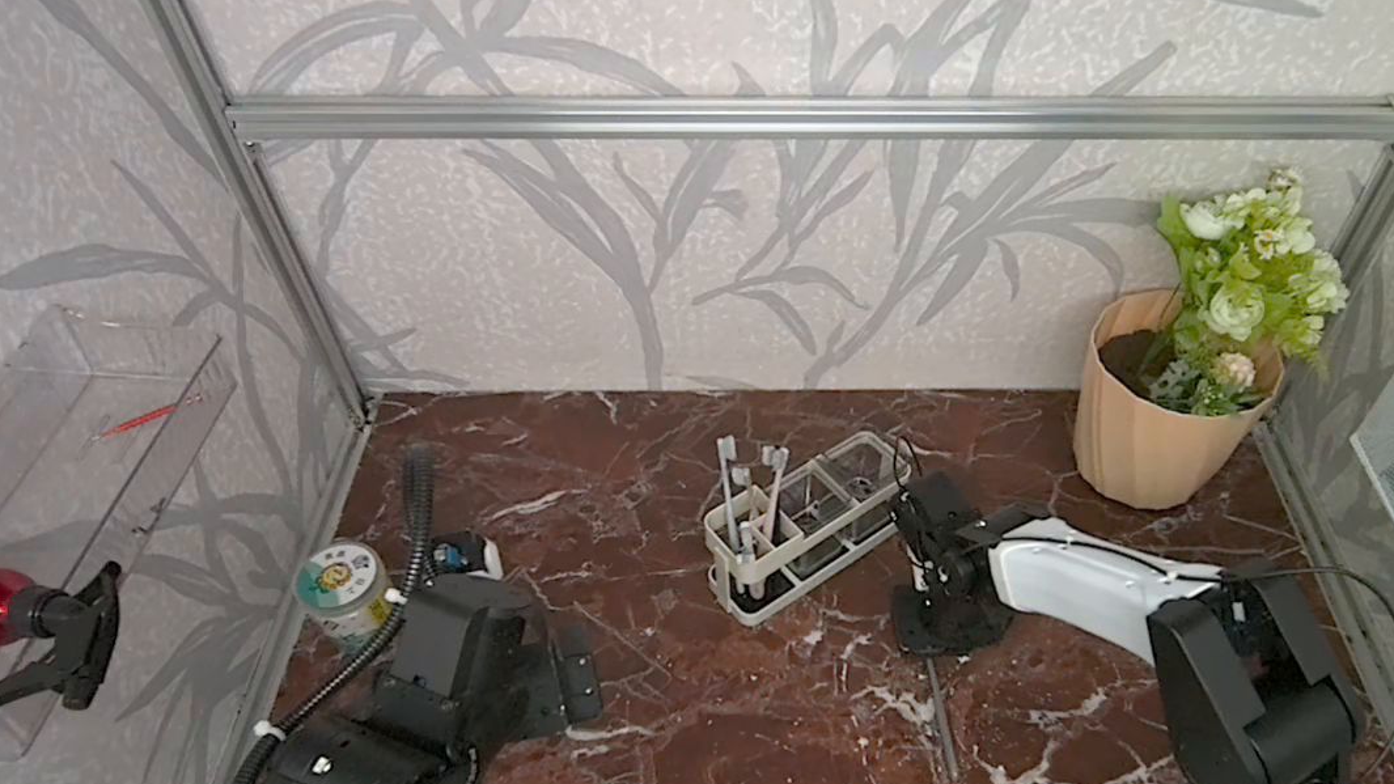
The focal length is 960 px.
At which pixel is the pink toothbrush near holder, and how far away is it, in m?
(775, 456), 0.924 m
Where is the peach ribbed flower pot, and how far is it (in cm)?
(1140, 449), 102.9 cm
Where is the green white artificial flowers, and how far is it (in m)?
(1257, 287), 0.933 m
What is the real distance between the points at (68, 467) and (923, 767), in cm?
77.9
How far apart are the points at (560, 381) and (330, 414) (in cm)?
29.4
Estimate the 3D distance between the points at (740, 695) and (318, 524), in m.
0.575
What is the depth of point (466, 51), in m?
0.927
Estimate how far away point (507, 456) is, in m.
1.179
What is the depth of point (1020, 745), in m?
0.938
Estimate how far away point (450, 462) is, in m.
1.174
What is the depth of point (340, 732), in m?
0.501
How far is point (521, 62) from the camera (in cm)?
93.9
